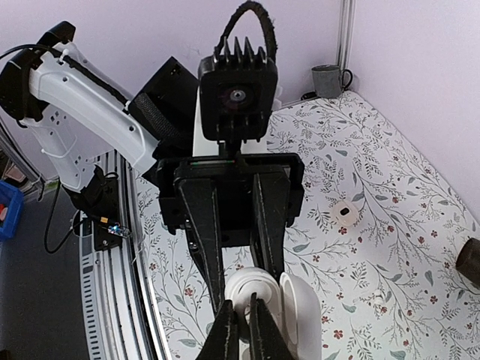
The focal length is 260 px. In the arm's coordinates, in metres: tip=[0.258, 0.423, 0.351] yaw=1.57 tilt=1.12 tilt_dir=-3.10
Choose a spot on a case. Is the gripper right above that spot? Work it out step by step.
Case: pixel (259, 283)
Spot straight below the gripper: (244, 309)
Gap right in the picture ≈ 0.006 m
Gap up in the picture ≈ 0.011 m
Picture right, in the arm's axes = (cos(yaw), sin(yaw)) = (cos(1.57), sin(1.57)) = (0.001, 1.000)
Picture up, in the arm's axes = (-sin(yaw), cos(yaw)) = (-1.000, 0.001)
Move = gap right × picture right + gap up × picture up = 0.006 × (0.001, 1.000) + 0.011 × (-1.000, 0.001) = (-0.011, 0.006) m
Goal = tip + move = (0.258, 0.423) + (-0.011, 0.006) = (0.247, 0.429) m
Distance to move = √((-0.011)² + 0.006²) = 0.013 m
Lined up (within 0.02 m)? 0.013 < 0.02, so yes
